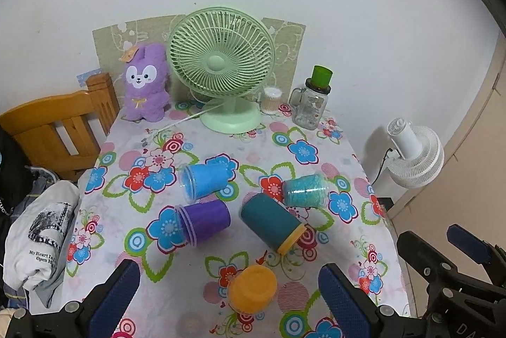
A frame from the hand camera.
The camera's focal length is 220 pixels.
If the camera image is displayed rotated a half-turn, which side, right or left, would the green lid seen at (322,77) be on relative to the blue cup seen at (203,180)? Return JSON.

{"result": "left"}

If this photo were mirrored by mistake, on which side of the wooden chair seen at (53,130) would the purple plush toy seen at (144,82) appear, left or right? Return JSON.

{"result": "left"}

When pixel columns are numbered from the left, which object has the smaller column index, the green fan seen at (222,63) or the purple plush toy seen at (144,82)? Return JSON.

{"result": "the purple plush toy"}

If a robot misplaced the wooden chair seen at (53,130) onto the blue cup seen at (203,180)'s location, which direction in the image fixes it, right or left? Return JSON.

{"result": "left"}

By the rule that equal-sized things look smaller with distance, which of two equal-sized objects at these positions would seem largest, the light teal cup seen at (305,190) or the orange cup seen at (252,287)? Return JSON.

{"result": "the orange cup"}

To move the view from the green fan seen at (222,63) over to the green lid seen at (322,77), should the frame pan right or left? Return JSON.

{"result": "right"}

